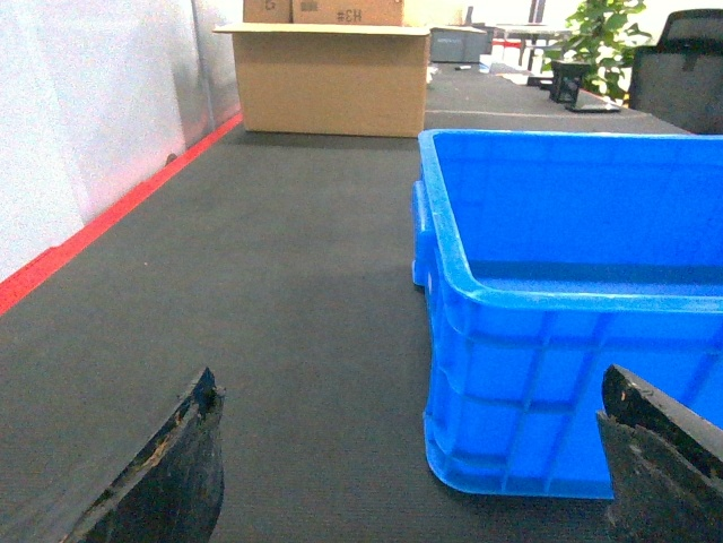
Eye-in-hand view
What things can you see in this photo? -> A blue plastic bin, a dark surface, cardboard boxes, a green leafy plant, some dark objects in the background, and two dark gripper fingers.
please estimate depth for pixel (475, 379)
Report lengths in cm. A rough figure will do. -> 26 cm
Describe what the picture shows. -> An empty-looking blue plastic bin sits on the right of a dark surface with a red strip along its left edge, with cardboard boxes and a leafy plant behind it and dark gripper fingers at the bottom.
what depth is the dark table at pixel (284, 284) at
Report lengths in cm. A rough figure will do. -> 54 cm
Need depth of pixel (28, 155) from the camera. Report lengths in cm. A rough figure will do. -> 59 cm
